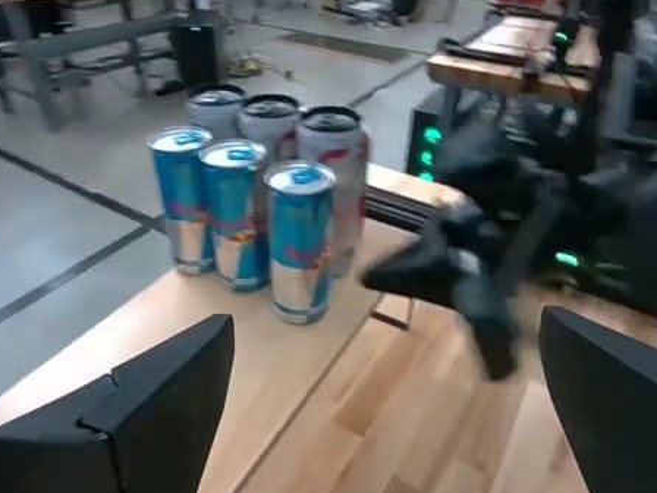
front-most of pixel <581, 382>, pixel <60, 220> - Pixel <581, 382>.
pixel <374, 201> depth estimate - 0.87 m.
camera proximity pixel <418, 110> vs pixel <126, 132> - Pixel <418, 110>.
